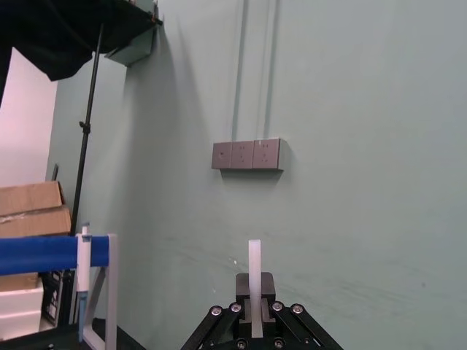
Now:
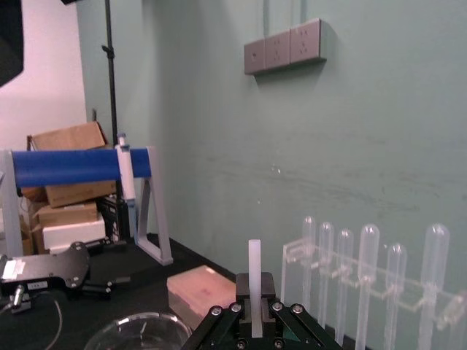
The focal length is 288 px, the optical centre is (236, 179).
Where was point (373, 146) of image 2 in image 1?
[320, 253]
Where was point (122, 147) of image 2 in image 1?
[83, 237]
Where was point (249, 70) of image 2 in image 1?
[216, 166]
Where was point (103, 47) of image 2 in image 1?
[80, 122]
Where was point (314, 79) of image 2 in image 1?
[273, 184]
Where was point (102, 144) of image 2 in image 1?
[59, 204]
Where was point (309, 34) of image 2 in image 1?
[269, 148]
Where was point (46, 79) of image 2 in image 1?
[11, 130]
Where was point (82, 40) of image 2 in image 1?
[59, 99]
